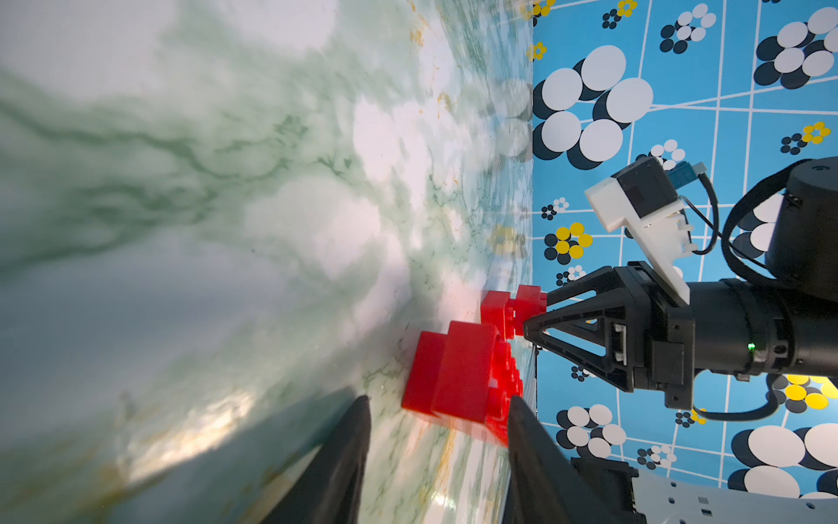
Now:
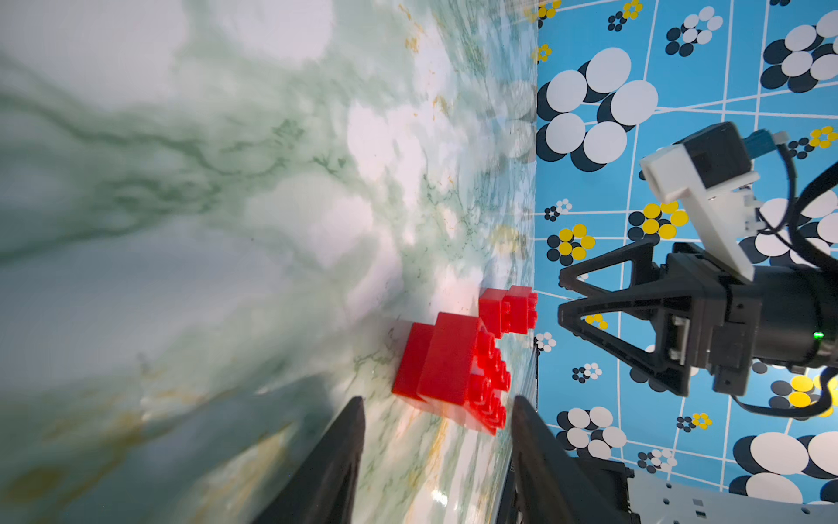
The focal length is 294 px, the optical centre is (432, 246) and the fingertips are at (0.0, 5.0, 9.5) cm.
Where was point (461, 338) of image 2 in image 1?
[472, 347]
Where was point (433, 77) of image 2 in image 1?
[437, 72]
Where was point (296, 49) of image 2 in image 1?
[298, 37]
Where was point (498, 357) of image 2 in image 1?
[513, 366]
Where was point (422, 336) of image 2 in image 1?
[432, 346]
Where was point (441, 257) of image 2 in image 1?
[447, 261]
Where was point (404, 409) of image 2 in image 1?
[414, 423]
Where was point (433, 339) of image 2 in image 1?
[445, 350]
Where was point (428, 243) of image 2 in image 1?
[435, 247]
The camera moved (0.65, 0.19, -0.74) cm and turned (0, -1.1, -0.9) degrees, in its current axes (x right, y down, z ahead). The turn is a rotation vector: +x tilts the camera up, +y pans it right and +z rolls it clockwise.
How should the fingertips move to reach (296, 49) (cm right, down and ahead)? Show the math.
In image 1: (298, 37)
Lens distortion: small
Corrected for the turn = (298, 37) rotated by (0, 1.1, 0.9) degrees = (308, 37)
Disparity in x = 308 - 296 = 12 px
Pixels from centre = 308 - 432 = -124 px
Depth = (focal length · move right - pixels from centre · move ahead) / disparity = (294 · 0.65 - (-124) · (-0.74)) / 12 = (191.1 - 91.76) / 12 = 99.34 / 12 = 8.3 cm
Right of the camera ≈ -3.9 cm
Down from the camera ≈ -5.2 cm
Offset = (right, down, depth) - fingertips = (-3.9, -5.2, 8.3) - (0.0, 5.0, 9.5) = (-3.9, -10.2, -1.2) cm
Would the fingertips close on that exact spot? no
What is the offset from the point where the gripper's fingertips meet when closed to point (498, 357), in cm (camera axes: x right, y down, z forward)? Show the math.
In image 1: (513, 366)
Lens distortion: small
Corrected for the turn = (513, 366) rotated by (0, 1.1, 0.9) degrees = (517, 368)
Disparity in x = 517 - 498 = 19 px
Pixels from centre = 517 - 432 = 85 px
Depth = (focal length · move right - pixels from centre · move ahead) / disparity = (294 · 0.65 - 85 · (-0.74)) / 19 = (191.1 - (-62.9)) / 19 = 254 / 19 = 13.4 cm
Right of the camera ≈ 3.0 cm
Down from the camera ≈ 4.7 cm
Offset = (right, down, depth) - fingertips = (3.0, 4.7, 13.4) - (0.0, 5.0, 9.5) = (3.0, -0.3, 3.9) cm
Would the fingertips close on that exact spot? no
